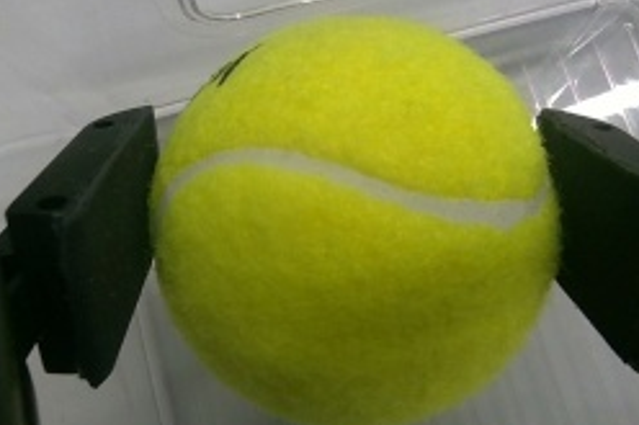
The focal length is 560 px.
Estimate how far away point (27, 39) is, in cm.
15.1
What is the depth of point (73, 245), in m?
0.075
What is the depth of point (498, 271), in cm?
8.1
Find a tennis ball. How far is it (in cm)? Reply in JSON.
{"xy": [356, 220], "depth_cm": 7.6}
